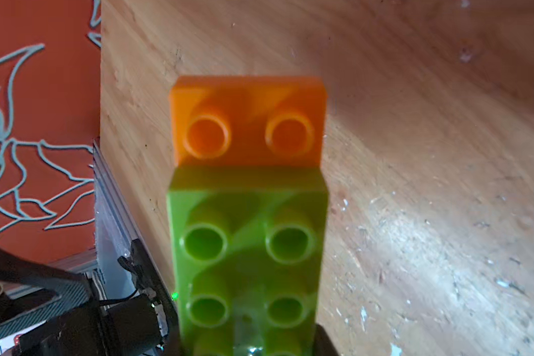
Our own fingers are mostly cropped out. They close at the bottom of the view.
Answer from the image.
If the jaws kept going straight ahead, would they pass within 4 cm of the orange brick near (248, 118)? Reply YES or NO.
NO
